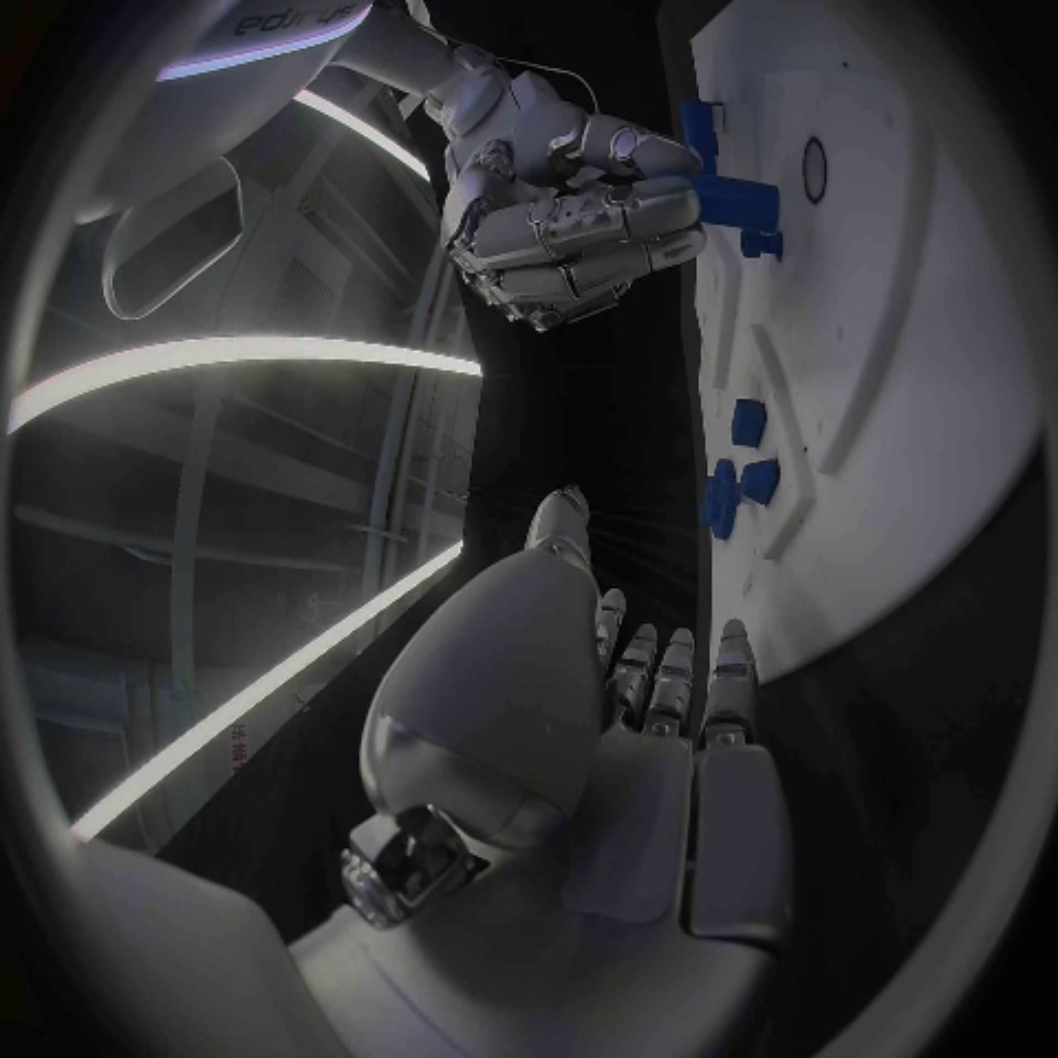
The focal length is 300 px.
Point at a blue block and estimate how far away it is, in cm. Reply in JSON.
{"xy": [759, 479], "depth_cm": 11.3}
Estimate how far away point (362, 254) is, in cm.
195.5
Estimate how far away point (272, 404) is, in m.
1.451
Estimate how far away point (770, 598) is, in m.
0.124
